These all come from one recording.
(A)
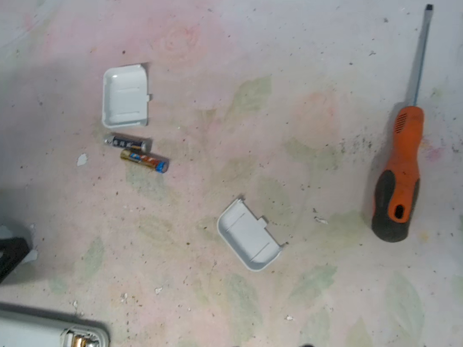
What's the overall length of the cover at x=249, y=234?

57 mm.

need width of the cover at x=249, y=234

36 mm.

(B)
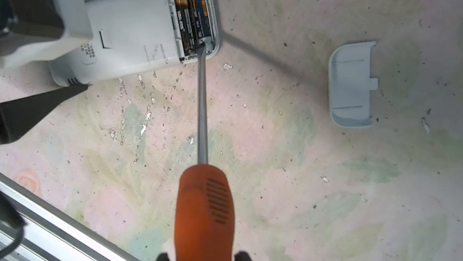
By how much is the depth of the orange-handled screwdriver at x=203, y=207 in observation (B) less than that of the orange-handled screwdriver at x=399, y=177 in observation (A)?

127 mm.

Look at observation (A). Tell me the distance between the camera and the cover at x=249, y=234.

245 mm.

